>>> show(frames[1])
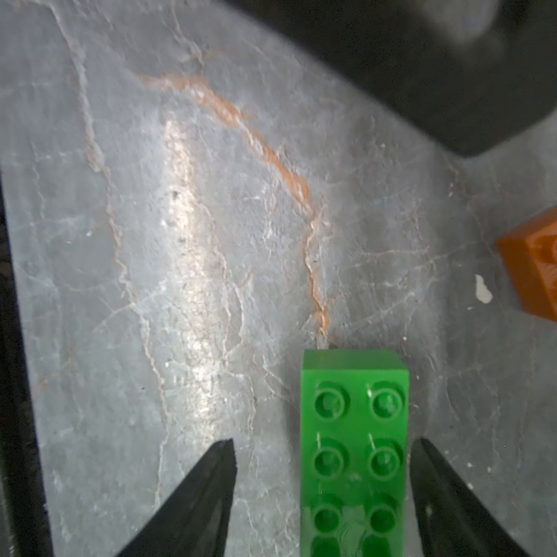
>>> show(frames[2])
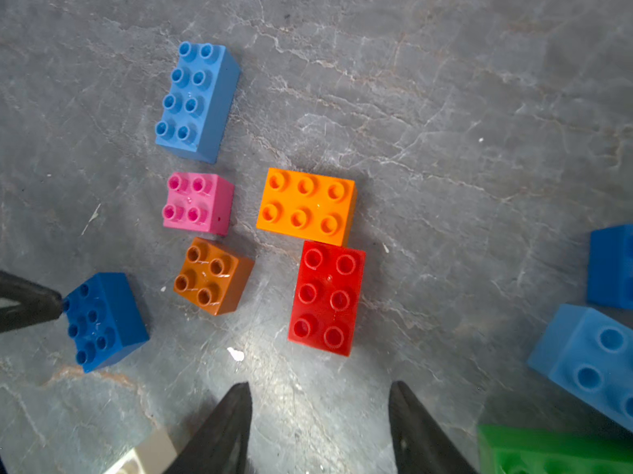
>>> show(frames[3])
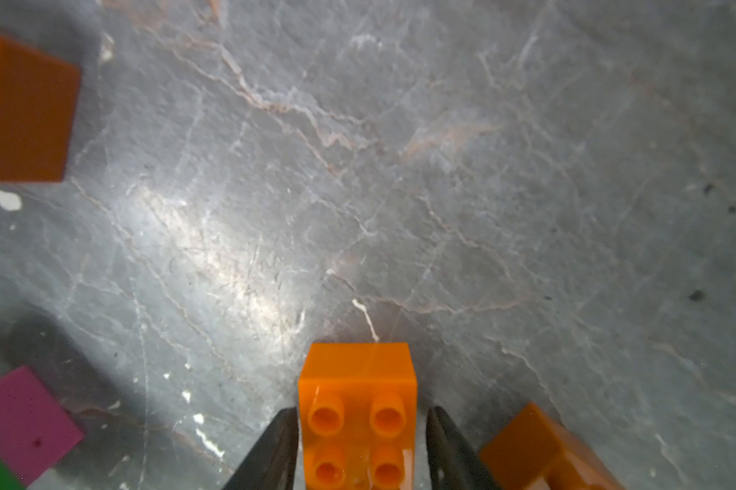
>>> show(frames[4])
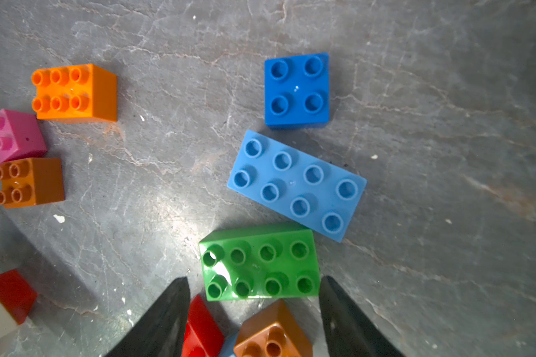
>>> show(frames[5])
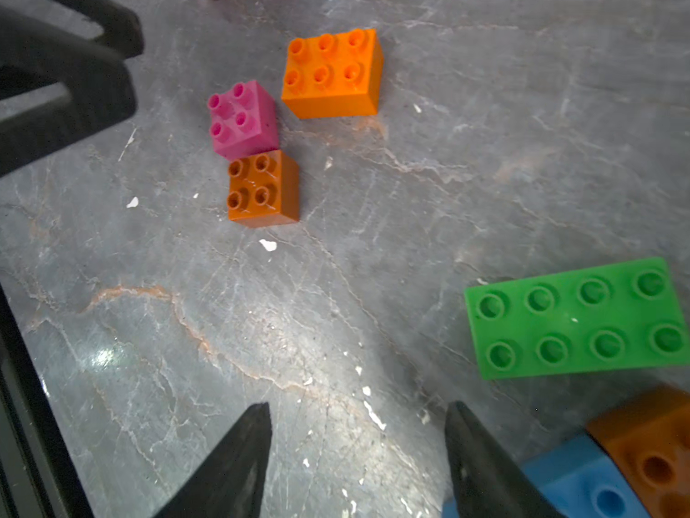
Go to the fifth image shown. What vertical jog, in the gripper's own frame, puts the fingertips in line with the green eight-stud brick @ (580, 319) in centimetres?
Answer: up: 1.9 cm
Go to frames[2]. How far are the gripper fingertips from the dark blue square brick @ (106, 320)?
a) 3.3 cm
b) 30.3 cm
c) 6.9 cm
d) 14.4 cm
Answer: d) 14.4 cm
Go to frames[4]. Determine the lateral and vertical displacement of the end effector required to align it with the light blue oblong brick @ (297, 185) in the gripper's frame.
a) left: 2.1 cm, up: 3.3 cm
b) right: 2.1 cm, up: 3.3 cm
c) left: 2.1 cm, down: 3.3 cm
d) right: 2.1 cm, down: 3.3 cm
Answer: b) right: 2.1 cm, up: 3.3 cm
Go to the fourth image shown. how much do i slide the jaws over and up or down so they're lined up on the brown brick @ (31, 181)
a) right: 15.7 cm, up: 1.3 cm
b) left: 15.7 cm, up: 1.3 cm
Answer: b) left: 15.7 cm, up: 1.3 cm
